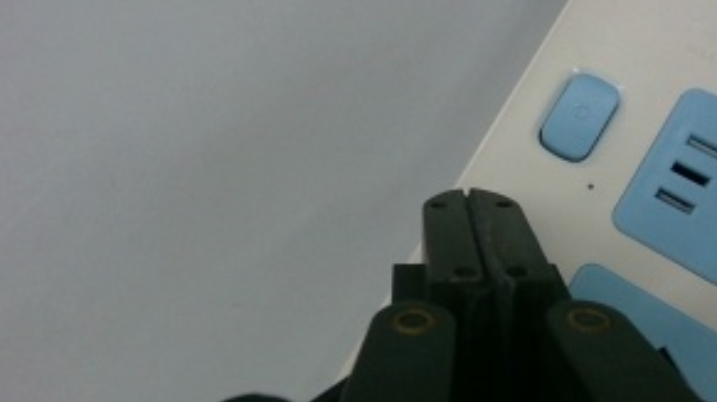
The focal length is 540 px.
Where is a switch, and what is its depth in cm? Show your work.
Position in the image: (577, 117)
Edge pixels: (559, 156), (598, 78)
Span in the image = √((598 − 559)² + (156 − 78)²) = 87 px
Actual span ≈ 1.8 cm
Depth = focal length × actual span / span in the image = 540 × 1.8 / 87 = 11.2 cm
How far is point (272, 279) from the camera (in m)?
0.15
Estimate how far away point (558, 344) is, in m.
0.07
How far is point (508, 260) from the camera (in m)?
0.08
